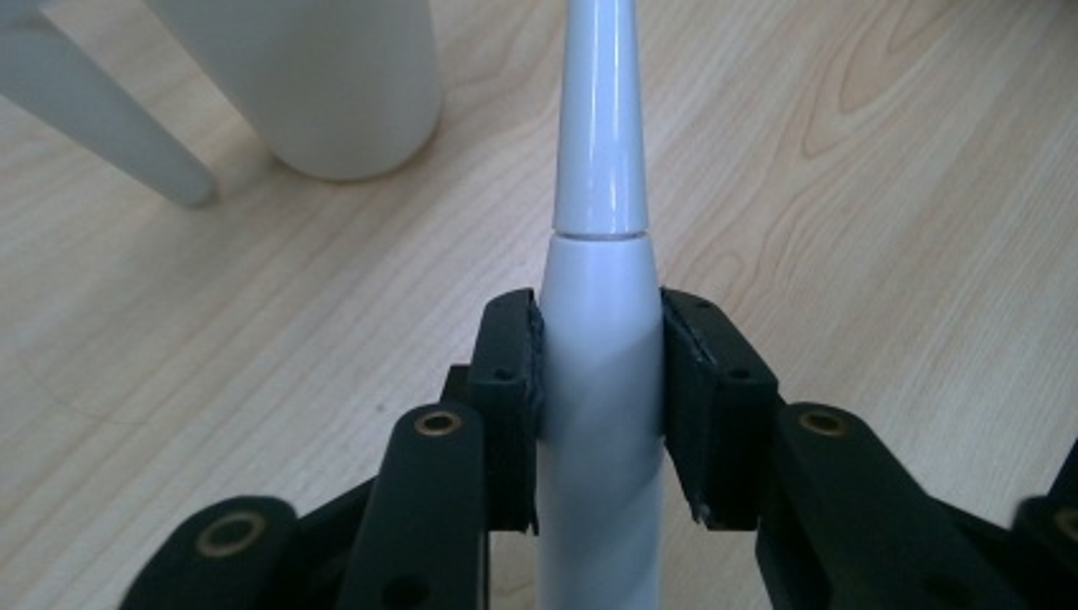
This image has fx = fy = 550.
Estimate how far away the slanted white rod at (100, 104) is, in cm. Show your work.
Actual size: about 1.9 cm
Endpoints: (70, 136), (119, 84)
Apparent size = sqrt((119 - 70)^2 + (136 - 84)^2) = 71 px
Distance = focal length * actual size / apparent size = 550 * 1.9 / 71 = 14.7 cm
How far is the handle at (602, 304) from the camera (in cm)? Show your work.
Actual size: about 2.0 cm
Endpoints: (540, 304), (659, 304)
Apparent size = 659 - 540 = 119 px
Distance = focal length * actual size / apparent size = 550 * 2.0 / 119 = 9.2 cm
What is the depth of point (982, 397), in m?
0.195
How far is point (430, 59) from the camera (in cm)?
18.3
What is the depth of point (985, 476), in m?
0.188
